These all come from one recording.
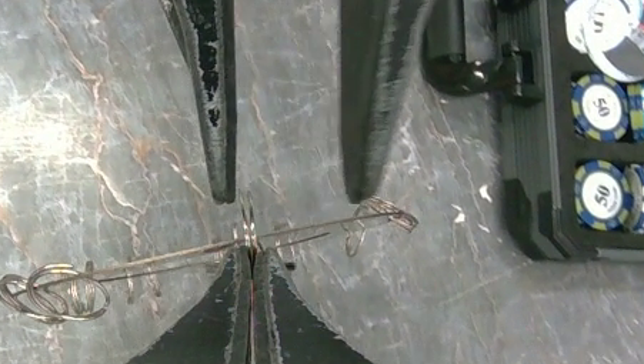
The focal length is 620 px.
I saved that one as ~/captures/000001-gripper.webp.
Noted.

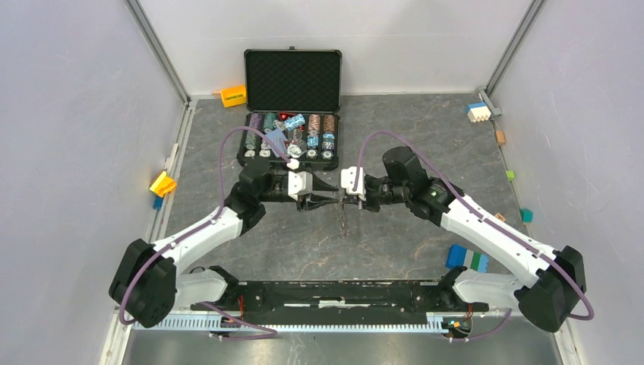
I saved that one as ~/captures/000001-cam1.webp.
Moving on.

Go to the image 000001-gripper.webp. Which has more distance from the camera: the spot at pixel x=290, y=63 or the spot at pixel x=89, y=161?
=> the spot at pixel x=290, y=63
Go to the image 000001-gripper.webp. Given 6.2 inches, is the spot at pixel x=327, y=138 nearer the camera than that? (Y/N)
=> N
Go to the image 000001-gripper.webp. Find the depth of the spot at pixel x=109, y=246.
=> approx. 12.6 inches
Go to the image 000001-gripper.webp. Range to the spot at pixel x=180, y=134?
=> approx. 13.5 inches
